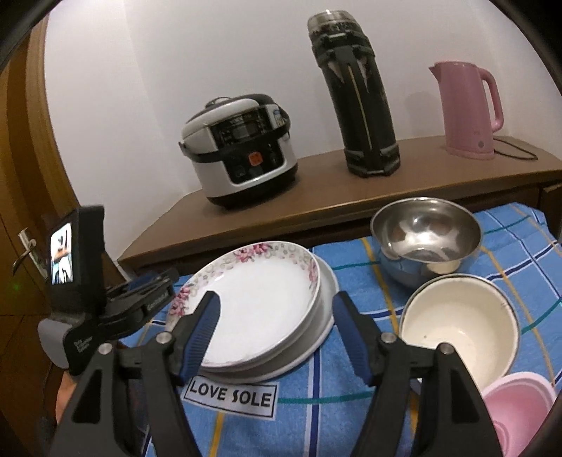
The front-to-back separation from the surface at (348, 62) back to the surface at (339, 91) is six centimetres.
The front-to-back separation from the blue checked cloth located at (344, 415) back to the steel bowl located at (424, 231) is nine centimetres.
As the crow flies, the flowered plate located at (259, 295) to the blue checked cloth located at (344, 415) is sixteen centimetres.
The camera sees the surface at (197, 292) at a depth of twenty-six centimetres.
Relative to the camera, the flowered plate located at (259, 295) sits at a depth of twenty-five centimetres.
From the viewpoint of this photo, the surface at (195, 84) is fifty-three centimetres away.
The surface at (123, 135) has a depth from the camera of forty-six centimetres.
